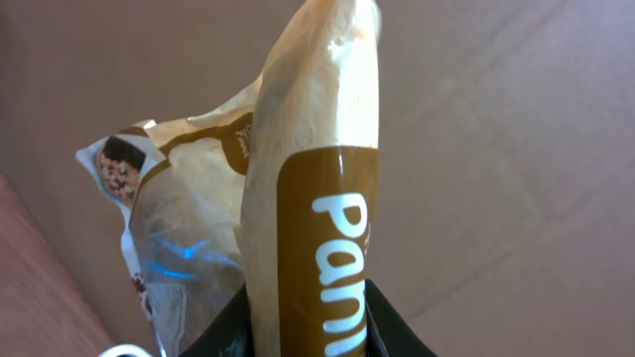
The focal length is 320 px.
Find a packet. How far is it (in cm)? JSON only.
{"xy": [312, 173], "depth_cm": 6.6}
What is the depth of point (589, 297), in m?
0.250
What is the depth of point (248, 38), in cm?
33.9
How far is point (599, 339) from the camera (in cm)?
25.1
